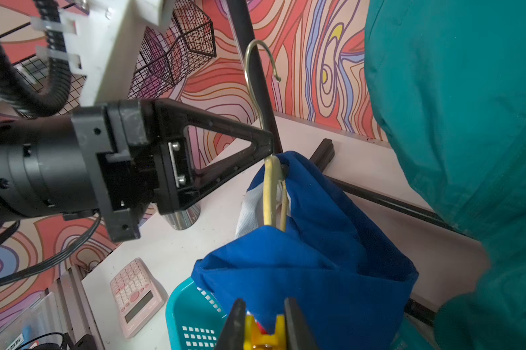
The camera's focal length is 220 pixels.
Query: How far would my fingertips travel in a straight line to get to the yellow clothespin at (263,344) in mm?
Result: 14 mm.
